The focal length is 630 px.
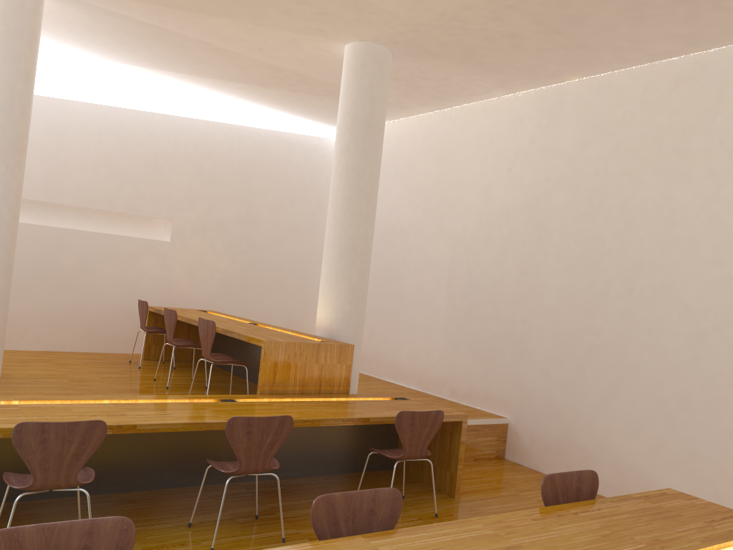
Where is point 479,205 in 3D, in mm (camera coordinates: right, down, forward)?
(1156, -716, 6511)

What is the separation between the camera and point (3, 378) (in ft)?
17.3

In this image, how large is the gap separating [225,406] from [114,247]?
417 cm

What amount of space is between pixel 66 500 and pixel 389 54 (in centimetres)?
421

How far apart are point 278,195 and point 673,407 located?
18.3 ft

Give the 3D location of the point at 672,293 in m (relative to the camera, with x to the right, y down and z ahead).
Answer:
(2.26, 0.14, 4.69)

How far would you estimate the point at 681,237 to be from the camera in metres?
4.68

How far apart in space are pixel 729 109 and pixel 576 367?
2.26m

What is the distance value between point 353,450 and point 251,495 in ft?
3.27

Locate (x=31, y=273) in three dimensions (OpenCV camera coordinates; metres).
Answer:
(-3.66, -0.02, 6.95)

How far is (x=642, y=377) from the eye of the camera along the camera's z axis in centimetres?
483

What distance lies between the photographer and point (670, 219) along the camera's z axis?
4767mm

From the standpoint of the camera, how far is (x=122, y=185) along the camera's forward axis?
24.4 ft

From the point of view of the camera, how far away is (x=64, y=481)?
2.88 meters

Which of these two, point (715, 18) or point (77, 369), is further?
point (77, 369)

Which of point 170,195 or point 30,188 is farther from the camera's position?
point 170,195

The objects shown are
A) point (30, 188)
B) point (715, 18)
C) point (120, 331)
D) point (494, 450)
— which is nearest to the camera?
point (715, 18)

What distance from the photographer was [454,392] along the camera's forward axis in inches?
258

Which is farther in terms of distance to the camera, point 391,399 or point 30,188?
point 30,188

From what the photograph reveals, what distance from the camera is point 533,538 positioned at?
7.39 ft

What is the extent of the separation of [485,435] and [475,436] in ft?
0.40

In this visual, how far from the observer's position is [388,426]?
5.08 metres

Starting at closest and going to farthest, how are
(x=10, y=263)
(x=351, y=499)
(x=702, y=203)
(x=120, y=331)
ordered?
(x=351, y=499)
(x=702, y=203)
(x=10, y=263)
(x=120, y=331)
